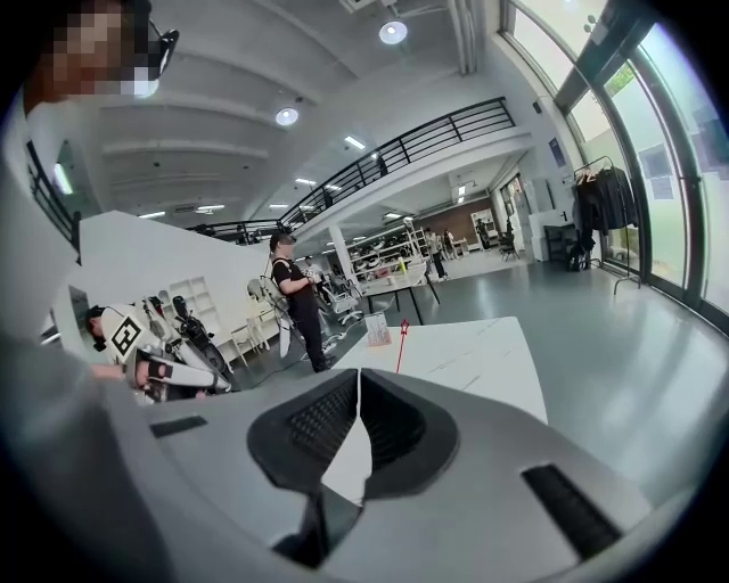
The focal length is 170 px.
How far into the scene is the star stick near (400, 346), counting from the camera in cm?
Close to 69 centimeters.
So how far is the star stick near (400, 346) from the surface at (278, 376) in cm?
The distance is about 226 centimeters.
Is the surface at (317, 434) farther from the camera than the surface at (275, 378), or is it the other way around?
The surface at (275, 378) is farther.
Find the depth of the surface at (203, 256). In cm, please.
Close to 283 centimeters.
